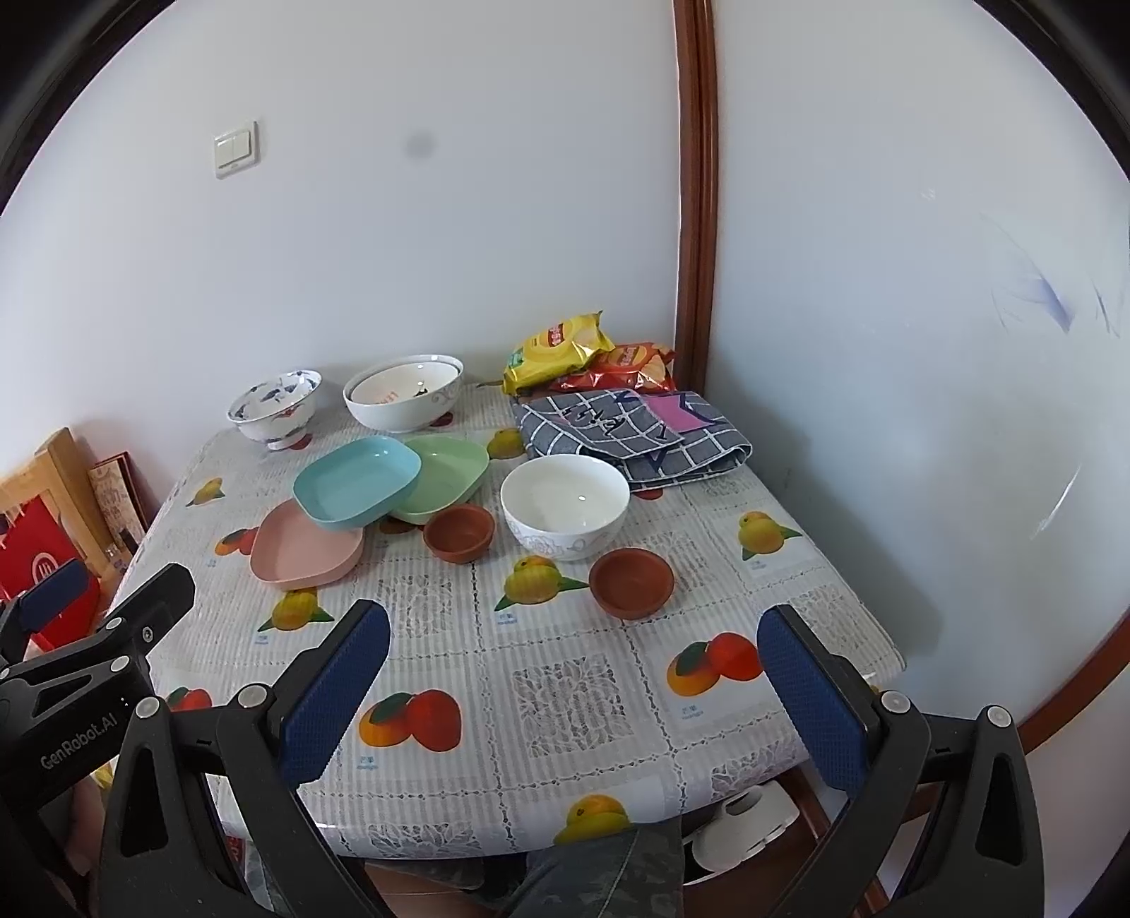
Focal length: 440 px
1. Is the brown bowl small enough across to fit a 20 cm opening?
Yes.
